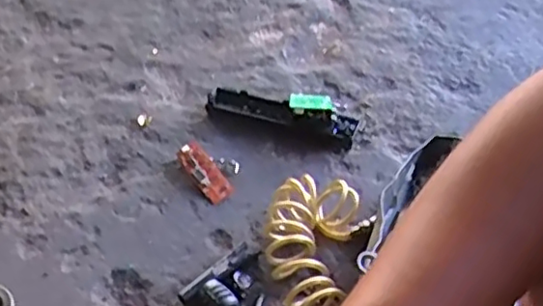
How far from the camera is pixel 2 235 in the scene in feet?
3.202

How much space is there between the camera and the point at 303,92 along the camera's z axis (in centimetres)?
119.4

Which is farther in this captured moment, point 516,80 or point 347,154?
point 516,80

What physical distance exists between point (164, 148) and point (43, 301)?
32.0cm

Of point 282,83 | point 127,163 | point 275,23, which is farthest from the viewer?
point 275,23

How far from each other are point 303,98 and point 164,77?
0.267 meters

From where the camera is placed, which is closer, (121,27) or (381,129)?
(381,129)

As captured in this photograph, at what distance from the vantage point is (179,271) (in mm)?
919

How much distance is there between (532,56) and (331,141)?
1.568ft

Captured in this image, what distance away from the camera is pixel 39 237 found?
972 mm

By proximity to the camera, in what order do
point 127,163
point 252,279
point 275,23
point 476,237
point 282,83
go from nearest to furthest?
point 476,237
point 252,279
point 127,163
point 282,83
point 275,23

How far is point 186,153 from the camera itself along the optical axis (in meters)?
1.068

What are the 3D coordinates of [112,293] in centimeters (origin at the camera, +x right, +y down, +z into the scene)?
(-21.8, 19.4, 90.7)

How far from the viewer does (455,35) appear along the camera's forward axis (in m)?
1.321

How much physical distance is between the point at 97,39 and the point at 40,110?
20.9cm

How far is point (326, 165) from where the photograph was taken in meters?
1.082

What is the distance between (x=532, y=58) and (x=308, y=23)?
44.3cm

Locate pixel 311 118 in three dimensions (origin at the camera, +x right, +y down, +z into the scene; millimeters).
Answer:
(68, -58, 1114)

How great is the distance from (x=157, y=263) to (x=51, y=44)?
1.849 feet

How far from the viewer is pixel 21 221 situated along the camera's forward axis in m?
0.995

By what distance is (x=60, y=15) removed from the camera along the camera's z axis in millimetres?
1347

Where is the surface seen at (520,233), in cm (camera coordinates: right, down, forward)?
(11.9, 3.8, 30.8)

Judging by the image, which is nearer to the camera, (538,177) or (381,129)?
(538,177)
